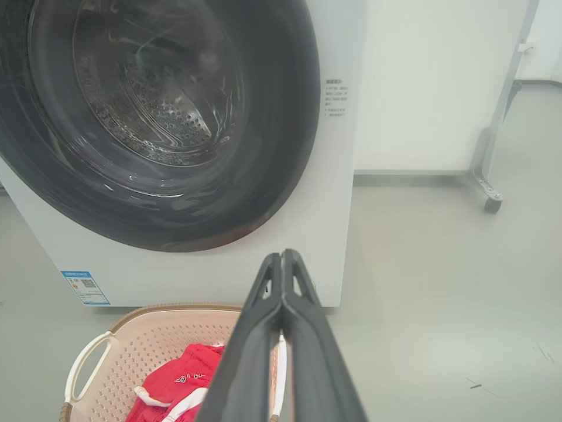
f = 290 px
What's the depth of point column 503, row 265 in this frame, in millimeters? 698 mm.
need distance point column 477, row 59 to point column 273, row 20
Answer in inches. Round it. Just about 32 in.
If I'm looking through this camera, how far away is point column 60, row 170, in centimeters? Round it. Point column 60, row 170 sits about 43 cm away.
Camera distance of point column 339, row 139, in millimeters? Its depth is about 411 mm.
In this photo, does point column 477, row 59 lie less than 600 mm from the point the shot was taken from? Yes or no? No.
